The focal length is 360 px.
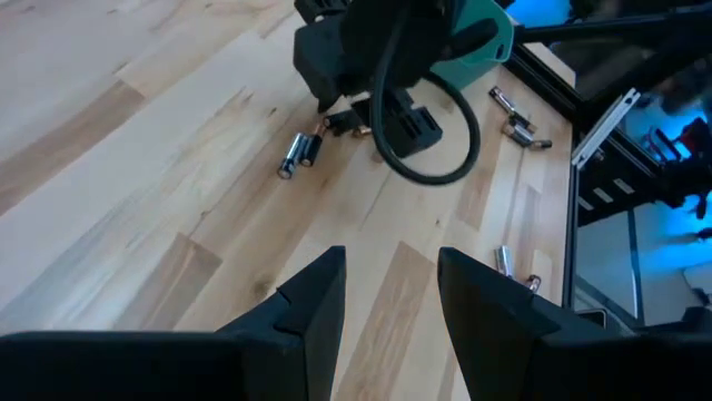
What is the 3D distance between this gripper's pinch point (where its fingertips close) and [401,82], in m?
0.161

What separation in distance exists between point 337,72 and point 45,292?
0.247 metres

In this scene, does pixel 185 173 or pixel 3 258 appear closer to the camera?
pixel 3 258

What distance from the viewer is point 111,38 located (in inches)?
12.71

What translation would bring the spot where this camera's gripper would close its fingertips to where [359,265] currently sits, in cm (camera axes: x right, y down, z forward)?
(-1.0, 3.9, 23.3)

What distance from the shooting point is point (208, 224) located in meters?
0.294

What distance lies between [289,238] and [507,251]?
0.869ft

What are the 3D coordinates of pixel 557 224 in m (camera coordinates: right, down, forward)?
(0.288, 0.029, 0.520)

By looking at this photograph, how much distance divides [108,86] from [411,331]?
343 mm

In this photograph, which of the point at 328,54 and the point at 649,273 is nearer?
the point at 328,54

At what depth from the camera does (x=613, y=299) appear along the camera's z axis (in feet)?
7.112

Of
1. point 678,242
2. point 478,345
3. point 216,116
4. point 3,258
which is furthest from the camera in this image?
point 678,242

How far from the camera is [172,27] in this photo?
1.175 ft

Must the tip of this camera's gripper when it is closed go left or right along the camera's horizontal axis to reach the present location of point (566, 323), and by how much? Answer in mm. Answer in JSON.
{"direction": "right", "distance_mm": 26}

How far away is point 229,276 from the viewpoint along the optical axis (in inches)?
11.19

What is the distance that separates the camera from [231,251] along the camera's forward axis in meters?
0.293

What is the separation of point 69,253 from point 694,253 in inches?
157.53

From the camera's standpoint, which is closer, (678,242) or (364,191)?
(364,191)

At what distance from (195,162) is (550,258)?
0.444m

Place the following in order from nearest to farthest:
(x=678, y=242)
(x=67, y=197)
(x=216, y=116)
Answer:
(x=67, y=197) → (x=216, y=116) → (x=678, y=242)

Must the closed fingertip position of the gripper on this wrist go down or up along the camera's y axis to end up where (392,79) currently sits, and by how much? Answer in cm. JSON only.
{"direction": "up", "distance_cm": 10.1}

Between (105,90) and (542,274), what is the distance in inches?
20.06

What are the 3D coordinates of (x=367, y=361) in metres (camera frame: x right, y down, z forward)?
(0.007, 0.134, 0.307)

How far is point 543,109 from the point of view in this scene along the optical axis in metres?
0.653

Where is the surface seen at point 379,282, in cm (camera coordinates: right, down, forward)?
(2.0, 7.4, 34.4)

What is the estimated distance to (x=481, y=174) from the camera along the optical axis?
1.597 feet

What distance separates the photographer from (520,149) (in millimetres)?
558
